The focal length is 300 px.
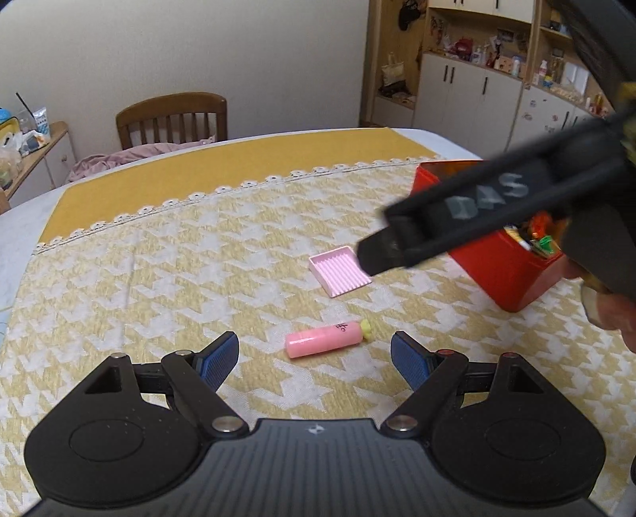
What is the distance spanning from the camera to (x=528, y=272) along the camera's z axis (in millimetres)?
203

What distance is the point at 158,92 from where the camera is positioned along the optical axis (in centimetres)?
85.7

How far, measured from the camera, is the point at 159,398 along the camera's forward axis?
0.529 ft

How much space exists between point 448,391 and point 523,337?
20.7 cm

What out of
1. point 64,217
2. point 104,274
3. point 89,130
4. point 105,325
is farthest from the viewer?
point 89,130

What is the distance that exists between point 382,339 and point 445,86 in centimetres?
254.7

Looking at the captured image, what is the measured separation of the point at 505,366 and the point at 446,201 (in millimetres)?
58

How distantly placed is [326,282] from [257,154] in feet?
0.993

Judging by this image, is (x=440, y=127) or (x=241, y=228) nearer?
(x=241, y=228)

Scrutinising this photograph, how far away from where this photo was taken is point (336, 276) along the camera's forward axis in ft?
0.841

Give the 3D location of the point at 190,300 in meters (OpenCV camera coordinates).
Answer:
(-0.104, 0.030, 0.231)

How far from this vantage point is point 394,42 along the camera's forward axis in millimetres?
2388

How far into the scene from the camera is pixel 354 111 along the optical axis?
130.4 centimetres

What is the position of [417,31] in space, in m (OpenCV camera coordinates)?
(1.026, -2.351, 2.179)

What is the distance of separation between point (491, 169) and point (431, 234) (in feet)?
0.100

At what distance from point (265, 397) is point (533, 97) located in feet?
7.332

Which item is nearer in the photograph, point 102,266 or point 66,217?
point 102,266

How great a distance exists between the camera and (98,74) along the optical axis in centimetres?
68.1

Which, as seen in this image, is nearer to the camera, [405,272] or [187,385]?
[187,385]

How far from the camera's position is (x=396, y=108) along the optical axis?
8.543 feet

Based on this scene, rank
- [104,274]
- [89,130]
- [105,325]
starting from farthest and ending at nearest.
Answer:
[89,130] > [104,274] > [105,325]

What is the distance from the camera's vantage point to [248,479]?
0.043 m

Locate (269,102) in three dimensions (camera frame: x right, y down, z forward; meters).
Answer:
(-0.189, -0.676, 1.097)
